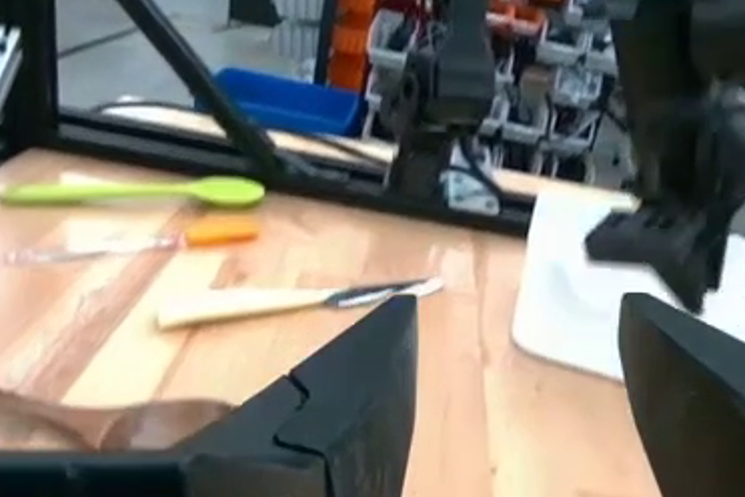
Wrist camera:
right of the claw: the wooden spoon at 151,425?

nope

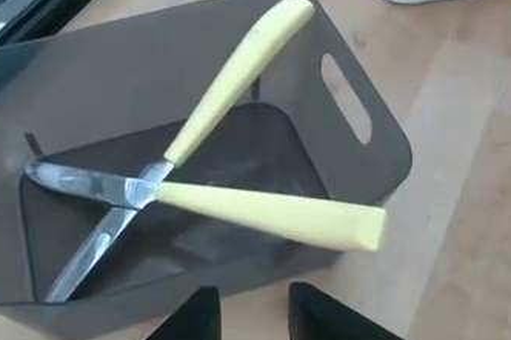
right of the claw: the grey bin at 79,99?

nope

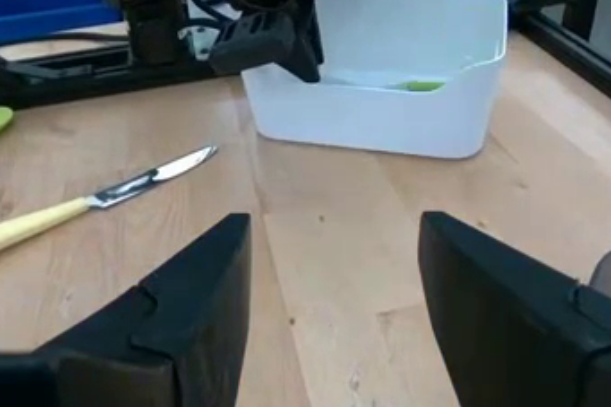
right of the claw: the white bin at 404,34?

yep

